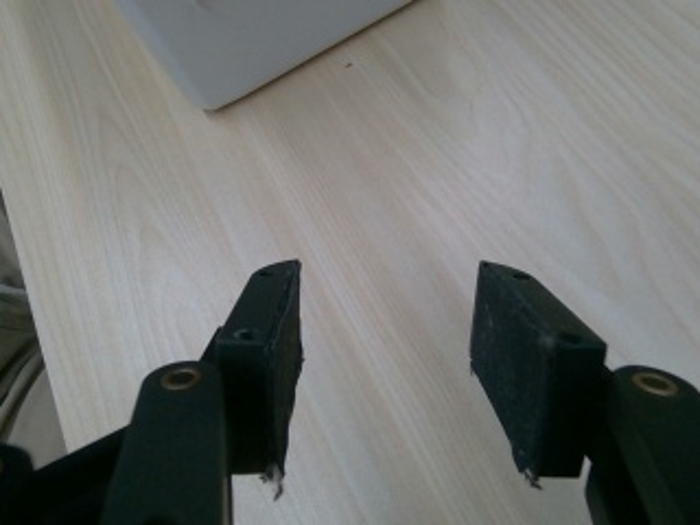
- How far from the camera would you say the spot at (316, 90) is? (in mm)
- Its depth is about 254 mm.
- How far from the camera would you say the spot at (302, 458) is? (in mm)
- Its depth is about 193 mm.
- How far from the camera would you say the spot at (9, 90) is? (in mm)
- Its depth is about 289 mm.
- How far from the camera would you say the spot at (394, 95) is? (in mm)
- Its depth is about 246 mm.
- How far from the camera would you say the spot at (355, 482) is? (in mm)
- Its depth is about 187 mm.
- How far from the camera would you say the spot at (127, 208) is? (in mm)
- Its depth is about 247 mm.
